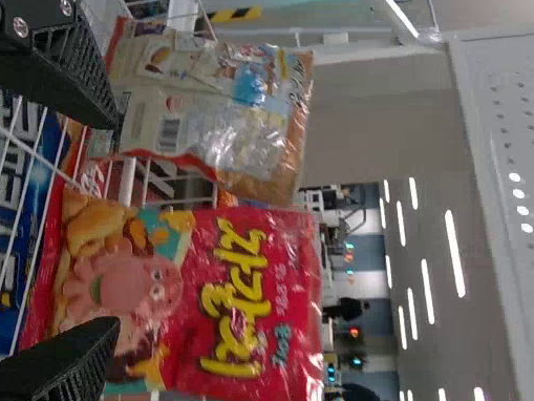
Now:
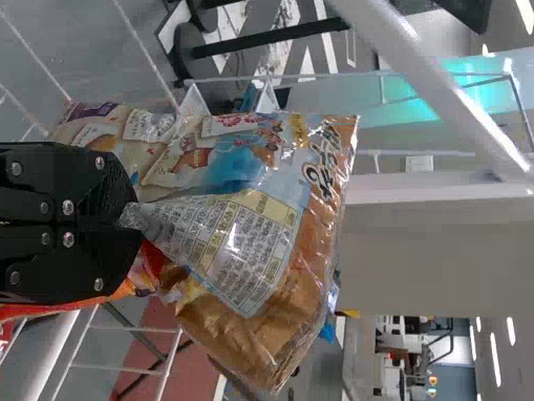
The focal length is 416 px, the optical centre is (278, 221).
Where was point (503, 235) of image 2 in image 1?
[407, 106]
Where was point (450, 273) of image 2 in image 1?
[364, 144]
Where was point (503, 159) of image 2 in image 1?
[402, 28]
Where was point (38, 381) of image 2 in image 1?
[124, 193]
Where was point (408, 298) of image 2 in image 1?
[329, 170]
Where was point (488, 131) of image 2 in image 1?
[395, 12]
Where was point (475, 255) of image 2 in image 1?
[385, 126]
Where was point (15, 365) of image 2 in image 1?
[106, 185]
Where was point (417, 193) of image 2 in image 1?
[353, 55]
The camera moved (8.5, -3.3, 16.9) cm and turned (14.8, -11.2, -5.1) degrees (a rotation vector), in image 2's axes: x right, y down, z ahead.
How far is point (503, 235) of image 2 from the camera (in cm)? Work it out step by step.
Match in image 1: (407, 106)
Lens distortion: small
With the camera's turn undone = (407, 106) rotated by (-14.8, 11.2, 5.1) degrees = (503, 228)
Parallax in y = 228 − 235 = -7 px, too small to triangulate
Depth ≈ 164.5 cm
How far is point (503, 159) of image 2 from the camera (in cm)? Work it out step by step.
Match in image 1: (402, 28)
Lens distortion: small
With the camera's turn undone = (402, 28) rotated by (-14.8, 11.2, 5.1) degrees = (496, 152)
Parallax in x = 496 − 503 = -7 px, too small to triangulate
Depth ≈ 24.2 cm
